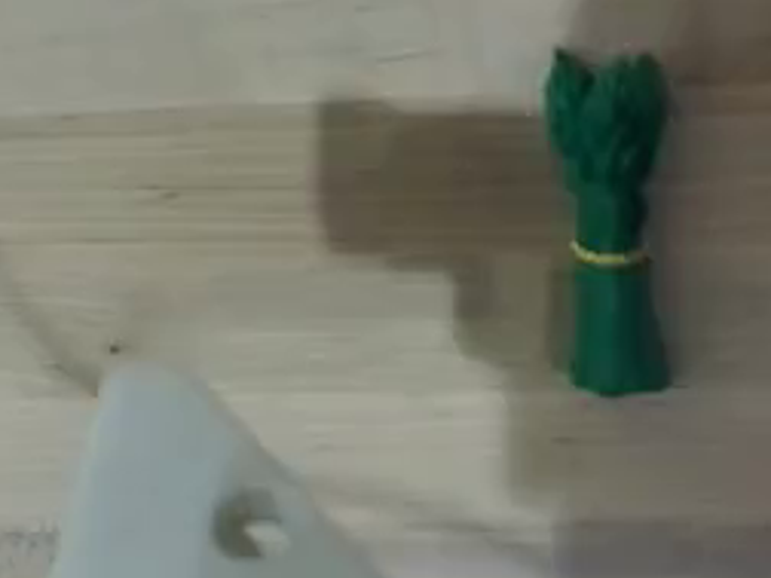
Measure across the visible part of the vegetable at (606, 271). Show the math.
Real size ≈ 9.3 cm
Opposite edges: (605, 59), (608, 395)
Apparent size = √((608 − 605)² + (395 − 59)²) = 336 px
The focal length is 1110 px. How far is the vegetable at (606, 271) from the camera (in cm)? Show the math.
Depth = focal length × real size ÷ apparent size = 1110 × 9.3 ÷ 336 = 30.7 cm
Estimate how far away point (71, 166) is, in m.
0.342
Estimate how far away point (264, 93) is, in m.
0.333
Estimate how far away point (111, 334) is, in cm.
34.8
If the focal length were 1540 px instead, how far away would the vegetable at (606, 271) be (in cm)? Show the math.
Depth = focal length × real size ÷ apparent size = 1540 × 9.3 ÷ 336 = 42.6 cm
